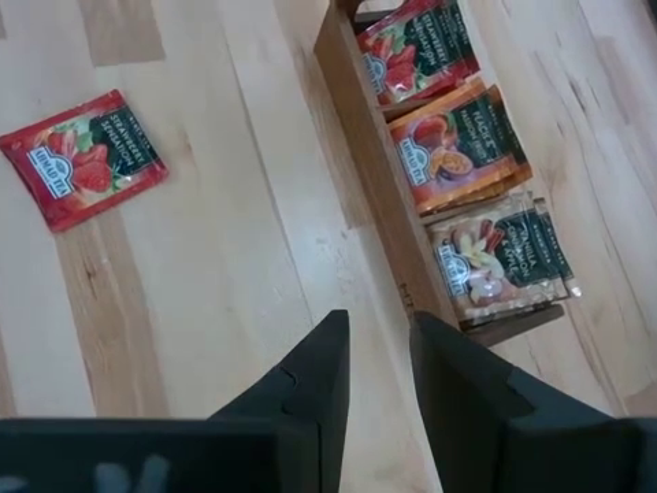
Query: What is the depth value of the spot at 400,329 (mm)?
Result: 305mm
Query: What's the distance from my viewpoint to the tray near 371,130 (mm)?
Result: 289mm
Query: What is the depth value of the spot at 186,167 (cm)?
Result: 29.1cm
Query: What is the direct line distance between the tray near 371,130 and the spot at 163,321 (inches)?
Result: 6.9in
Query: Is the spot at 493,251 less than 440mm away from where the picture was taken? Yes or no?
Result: yes
